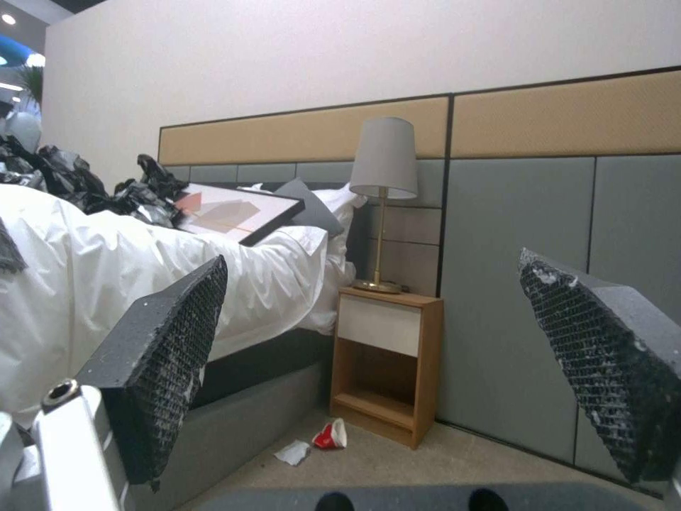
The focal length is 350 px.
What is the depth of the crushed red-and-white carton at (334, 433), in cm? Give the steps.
Actual span ~ 11.6 cm
Edge pixels: (316, 435), (345, 432)
Span in the image = sqrt((345 - 316)**2 + (435 - 432)**2) = 29 px
Depth = focal length * actual span / span in the image = 350 * 11.6 / 29 = 140.0 cm
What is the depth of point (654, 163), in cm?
122.5
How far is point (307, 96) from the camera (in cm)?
209.6
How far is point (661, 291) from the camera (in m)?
1.206
